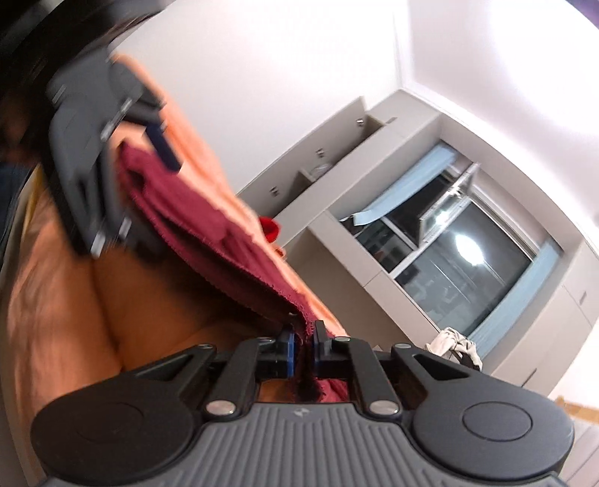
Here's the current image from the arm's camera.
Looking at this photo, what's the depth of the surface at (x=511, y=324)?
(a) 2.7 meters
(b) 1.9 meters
(b)
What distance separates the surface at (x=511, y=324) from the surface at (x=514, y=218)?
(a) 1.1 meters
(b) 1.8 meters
(a)
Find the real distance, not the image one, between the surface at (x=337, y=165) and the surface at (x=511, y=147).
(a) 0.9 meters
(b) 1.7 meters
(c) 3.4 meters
(b)
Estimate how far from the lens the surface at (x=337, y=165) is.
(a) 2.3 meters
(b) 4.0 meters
(a)
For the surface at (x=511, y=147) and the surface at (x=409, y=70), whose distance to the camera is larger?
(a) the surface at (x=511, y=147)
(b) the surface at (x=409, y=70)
(b)
